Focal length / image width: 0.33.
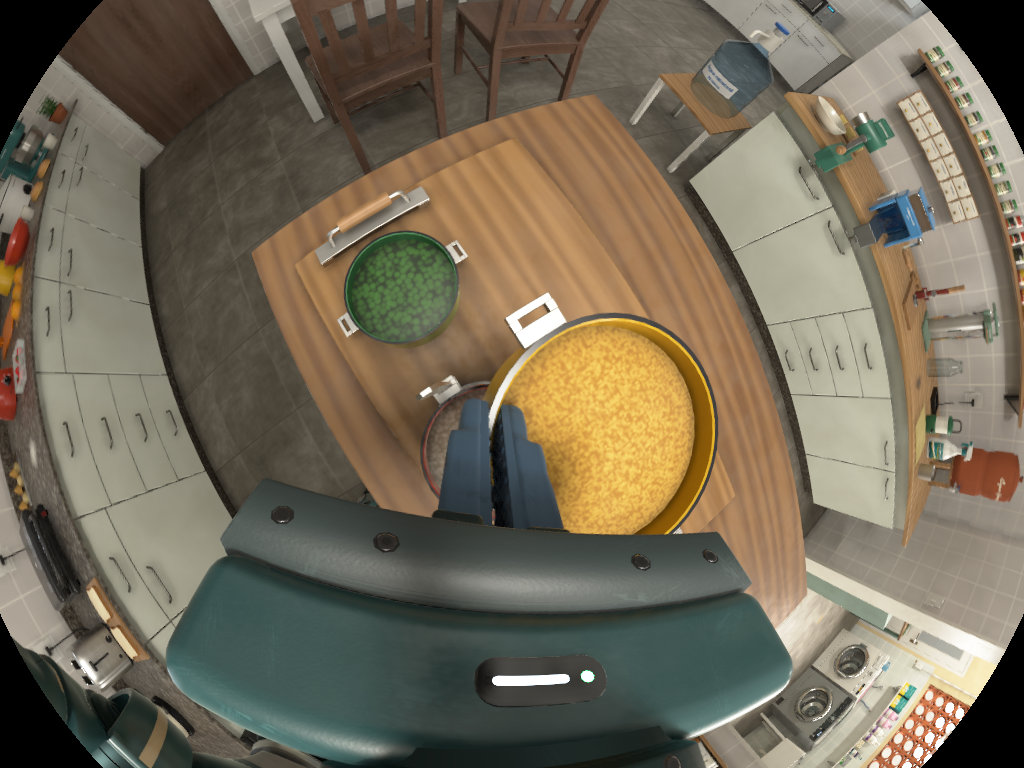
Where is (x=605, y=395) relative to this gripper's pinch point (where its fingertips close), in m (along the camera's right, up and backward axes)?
(0.057, 0.011, -0.015)

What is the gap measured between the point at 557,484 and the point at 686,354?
3.70 inches

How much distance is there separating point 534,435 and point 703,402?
9.7 centimetres

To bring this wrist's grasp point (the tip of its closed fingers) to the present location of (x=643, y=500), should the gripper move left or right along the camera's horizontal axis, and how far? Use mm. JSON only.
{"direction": "right", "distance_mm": 84}

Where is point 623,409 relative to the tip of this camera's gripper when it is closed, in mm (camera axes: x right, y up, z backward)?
(68, 4, -17)

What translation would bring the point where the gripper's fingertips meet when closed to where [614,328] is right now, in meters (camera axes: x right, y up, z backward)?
(0.063, 0.045, -0.016)

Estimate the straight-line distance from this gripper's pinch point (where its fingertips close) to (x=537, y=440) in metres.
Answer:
0.03

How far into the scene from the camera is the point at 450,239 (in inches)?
15.46

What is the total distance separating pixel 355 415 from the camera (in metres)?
0.39

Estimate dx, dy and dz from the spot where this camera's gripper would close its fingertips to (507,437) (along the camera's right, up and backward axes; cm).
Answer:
(0.8, -0.3, 2.9)

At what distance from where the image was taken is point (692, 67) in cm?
143.3

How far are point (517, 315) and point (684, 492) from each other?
0.14m

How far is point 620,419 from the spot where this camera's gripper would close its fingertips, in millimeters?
68

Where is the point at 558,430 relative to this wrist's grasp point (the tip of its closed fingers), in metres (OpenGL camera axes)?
(0.033, -0.006, -0.011)

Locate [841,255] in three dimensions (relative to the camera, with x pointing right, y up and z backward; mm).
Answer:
(1212, 473, -754)

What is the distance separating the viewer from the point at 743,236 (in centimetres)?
117.4

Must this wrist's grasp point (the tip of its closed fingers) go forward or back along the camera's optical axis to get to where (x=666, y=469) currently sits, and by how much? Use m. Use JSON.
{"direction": "forward", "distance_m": 0.023}

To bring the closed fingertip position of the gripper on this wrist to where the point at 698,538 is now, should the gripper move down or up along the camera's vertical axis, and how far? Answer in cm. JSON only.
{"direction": "down", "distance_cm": 2.2}

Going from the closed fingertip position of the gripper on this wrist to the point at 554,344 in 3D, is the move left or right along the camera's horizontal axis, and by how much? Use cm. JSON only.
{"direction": "right", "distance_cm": 3.1}

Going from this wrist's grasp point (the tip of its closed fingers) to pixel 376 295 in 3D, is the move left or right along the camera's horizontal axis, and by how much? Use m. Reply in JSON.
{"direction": "left", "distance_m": 0.141}
